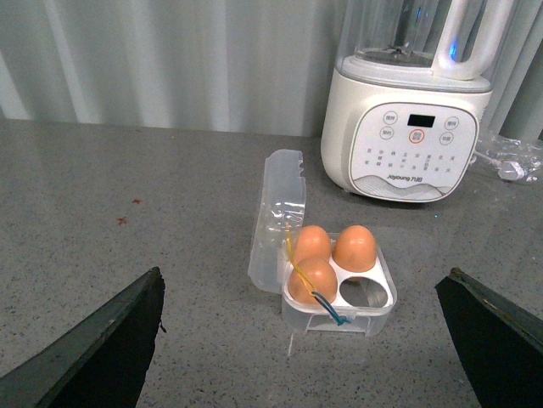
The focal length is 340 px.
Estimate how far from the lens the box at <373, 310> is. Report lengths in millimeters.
The box at <373, 310> sits about 279 millimeters away.

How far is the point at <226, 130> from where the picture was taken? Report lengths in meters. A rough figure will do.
0.70 meters, roughly.

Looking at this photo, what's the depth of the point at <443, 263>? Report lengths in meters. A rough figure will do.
0.39 meters from the camera.

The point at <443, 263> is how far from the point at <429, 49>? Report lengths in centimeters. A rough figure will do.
About 29 centimeters.

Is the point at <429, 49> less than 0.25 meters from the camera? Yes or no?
No

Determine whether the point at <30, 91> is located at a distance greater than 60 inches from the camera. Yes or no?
No

